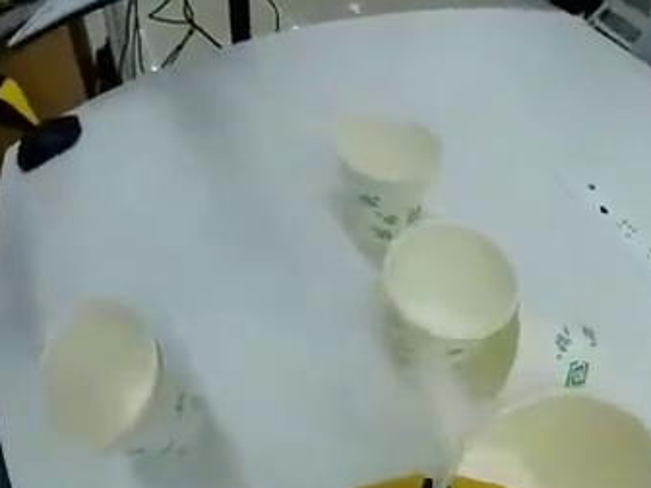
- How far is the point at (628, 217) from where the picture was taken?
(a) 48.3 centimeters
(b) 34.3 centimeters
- b
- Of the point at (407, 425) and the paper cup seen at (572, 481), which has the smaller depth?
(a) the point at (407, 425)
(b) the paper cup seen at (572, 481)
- b
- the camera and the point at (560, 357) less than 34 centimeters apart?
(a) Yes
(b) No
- a
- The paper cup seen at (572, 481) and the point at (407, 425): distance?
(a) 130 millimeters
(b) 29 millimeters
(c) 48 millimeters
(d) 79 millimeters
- a
